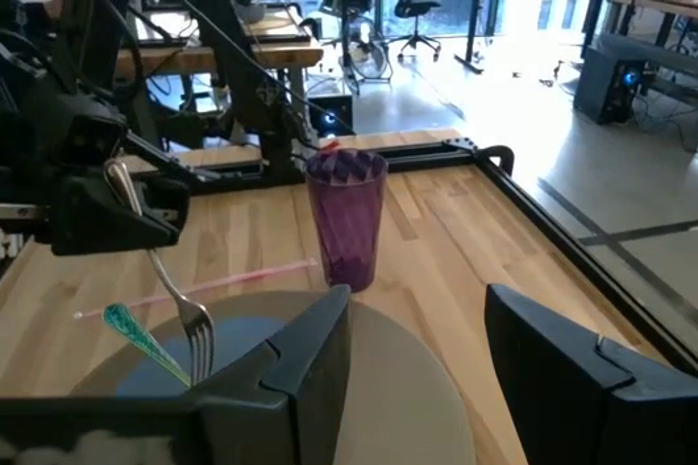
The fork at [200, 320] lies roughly 10.6 in from the fingertips.
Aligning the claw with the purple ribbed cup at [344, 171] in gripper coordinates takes 2.4 in left and 2.1 in down.
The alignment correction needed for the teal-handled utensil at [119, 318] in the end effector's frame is 9.3 in left and 5.4 in down.
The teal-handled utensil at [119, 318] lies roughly 13.7 in from the fingertips.
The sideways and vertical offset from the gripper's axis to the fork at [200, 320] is 6.0 in left and 4.8 in down.
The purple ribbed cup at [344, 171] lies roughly 16.0 in from the fingertips.
